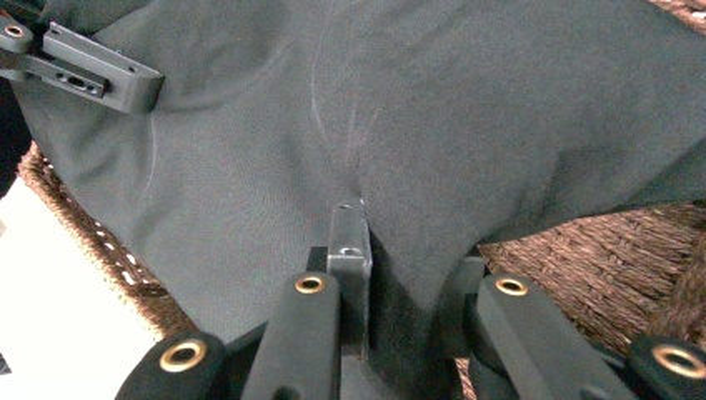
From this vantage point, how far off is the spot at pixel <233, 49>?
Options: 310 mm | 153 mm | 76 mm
153 mm
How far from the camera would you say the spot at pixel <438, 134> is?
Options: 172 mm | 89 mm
89 mm
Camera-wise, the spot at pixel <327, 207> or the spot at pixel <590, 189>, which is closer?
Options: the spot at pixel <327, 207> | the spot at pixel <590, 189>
the spot at pixel <590, 189>
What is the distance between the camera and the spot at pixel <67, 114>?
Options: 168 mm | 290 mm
168 mm
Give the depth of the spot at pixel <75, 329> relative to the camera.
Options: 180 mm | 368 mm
368 mm
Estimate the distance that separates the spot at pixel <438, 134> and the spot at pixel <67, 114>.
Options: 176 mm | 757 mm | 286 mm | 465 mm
176 mm
